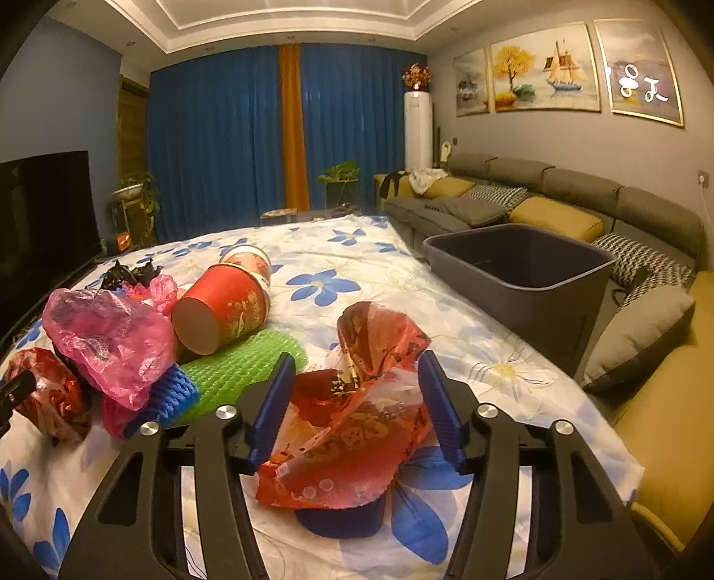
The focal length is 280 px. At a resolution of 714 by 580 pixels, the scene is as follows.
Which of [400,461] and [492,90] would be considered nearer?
[400,461]

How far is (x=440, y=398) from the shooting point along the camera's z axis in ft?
0.277

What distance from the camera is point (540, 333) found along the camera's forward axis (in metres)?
0.226

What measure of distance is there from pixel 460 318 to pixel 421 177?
2.648m

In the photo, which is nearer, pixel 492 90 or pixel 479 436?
pixel 479 436

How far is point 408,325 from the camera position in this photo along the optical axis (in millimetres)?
133

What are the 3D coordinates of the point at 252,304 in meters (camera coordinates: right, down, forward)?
(-0.097, 0.012, 0.246)

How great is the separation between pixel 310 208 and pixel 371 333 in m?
3.244

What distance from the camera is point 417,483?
0.127m

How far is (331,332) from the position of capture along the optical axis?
10.54 inches

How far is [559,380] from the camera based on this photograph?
0.585 ft

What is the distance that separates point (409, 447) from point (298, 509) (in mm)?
71

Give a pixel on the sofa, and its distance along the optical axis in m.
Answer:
[580,201], 1.268 m

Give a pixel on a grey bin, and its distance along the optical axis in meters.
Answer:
[531,277], 0.422 meters

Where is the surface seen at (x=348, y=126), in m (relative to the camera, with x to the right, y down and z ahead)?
(-0.084, -1.982, 2.903)

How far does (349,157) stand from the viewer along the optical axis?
10.081 feet

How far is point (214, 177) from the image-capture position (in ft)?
8.996

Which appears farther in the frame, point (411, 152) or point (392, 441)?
point (411, 152)

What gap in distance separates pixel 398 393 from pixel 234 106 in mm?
3505
